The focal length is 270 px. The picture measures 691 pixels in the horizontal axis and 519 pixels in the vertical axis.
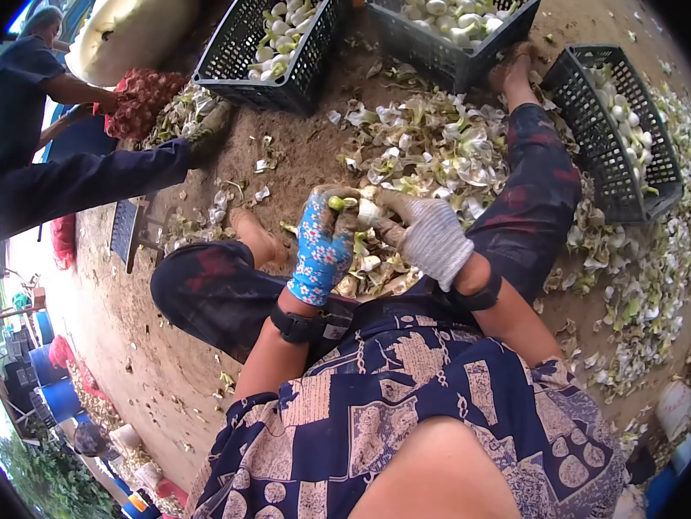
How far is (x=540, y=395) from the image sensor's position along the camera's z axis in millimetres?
178

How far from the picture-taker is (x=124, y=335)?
1.097 m

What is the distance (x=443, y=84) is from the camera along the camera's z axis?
55.2cm

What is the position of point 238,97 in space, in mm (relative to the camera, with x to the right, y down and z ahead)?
(-302, -464, 608)

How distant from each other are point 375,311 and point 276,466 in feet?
0.757

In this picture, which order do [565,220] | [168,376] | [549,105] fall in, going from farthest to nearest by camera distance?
1. [168,376]
2. [549,105]
3. [565,220]

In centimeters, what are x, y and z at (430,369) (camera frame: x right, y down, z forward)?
(9.0, 11.6, 25.4)

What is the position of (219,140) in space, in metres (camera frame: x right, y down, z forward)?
(-0.408, -0.390, 0.730)

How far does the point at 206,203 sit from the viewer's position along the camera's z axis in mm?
799

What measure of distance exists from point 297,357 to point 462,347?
0.203 metres

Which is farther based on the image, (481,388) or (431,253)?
(431,253)

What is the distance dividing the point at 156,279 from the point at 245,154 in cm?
55.4

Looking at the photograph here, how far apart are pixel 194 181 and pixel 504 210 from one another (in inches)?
36.39

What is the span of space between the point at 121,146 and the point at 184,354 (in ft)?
3.662

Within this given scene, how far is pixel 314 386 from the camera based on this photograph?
23.2cm

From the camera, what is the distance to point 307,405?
21.4 cm

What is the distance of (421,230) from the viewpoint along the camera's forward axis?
0.863ft

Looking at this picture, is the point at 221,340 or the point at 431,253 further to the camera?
the point at 221,340

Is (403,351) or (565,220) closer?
(403,351)

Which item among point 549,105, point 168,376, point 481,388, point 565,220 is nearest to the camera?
point 481,388

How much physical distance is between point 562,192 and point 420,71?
1.673 feet

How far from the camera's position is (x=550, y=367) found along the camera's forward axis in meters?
0.228

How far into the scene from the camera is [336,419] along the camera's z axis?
0.193 meters
